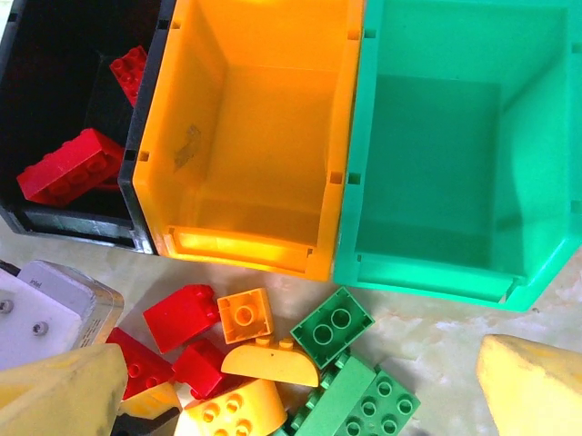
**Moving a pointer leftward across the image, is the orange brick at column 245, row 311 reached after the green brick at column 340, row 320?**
Yes.

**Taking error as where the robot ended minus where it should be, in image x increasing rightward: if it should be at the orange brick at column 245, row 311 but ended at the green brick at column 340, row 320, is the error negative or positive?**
Positive.

